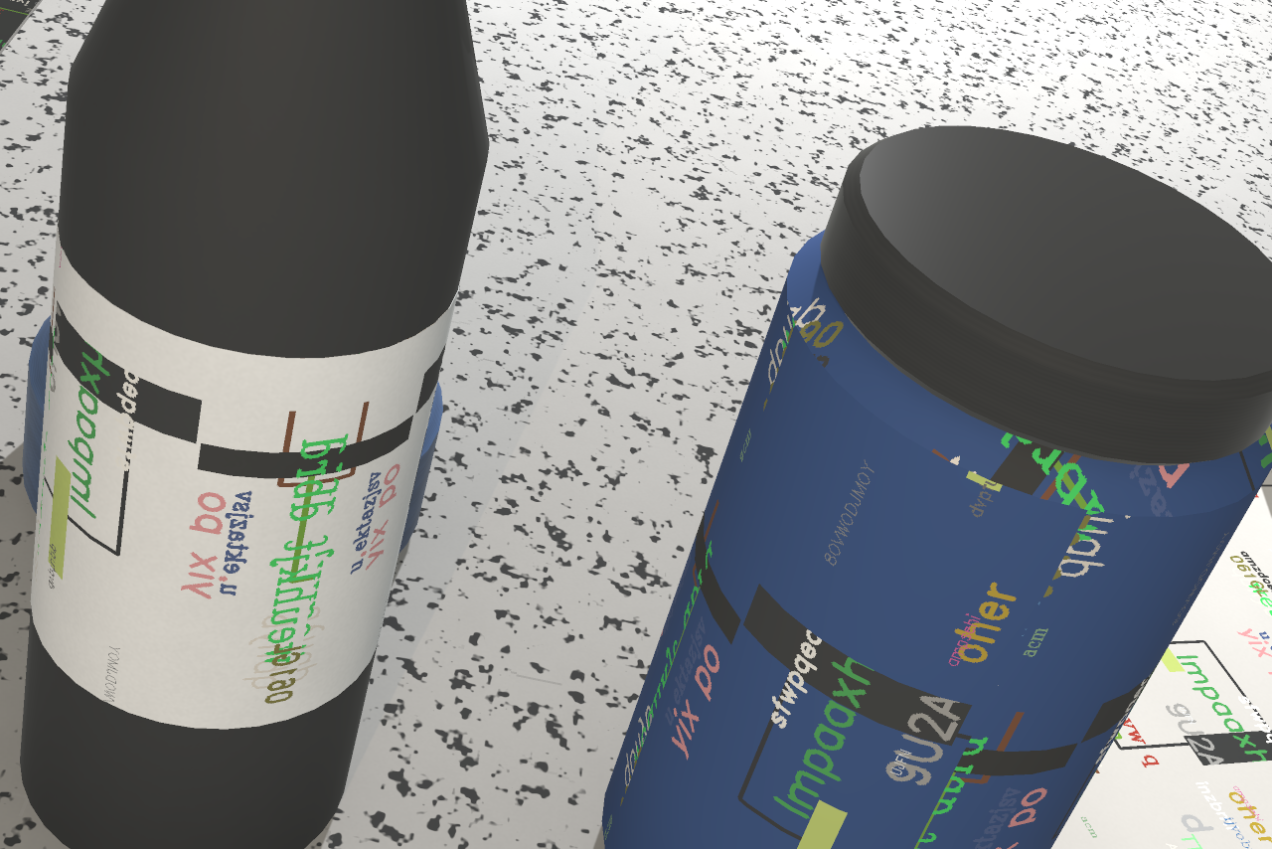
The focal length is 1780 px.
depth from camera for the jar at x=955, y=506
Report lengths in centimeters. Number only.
25.0
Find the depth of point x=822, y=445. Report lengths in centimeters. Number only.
26.1
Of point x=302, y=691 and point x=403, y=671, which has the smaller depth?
point x=302, y=691
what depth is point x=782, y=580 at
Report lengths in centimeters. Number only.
27.4
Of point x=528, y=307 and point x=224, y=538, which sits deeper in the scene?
point x=528, y=307
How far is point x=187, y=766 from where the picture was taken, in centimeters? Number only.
29.4
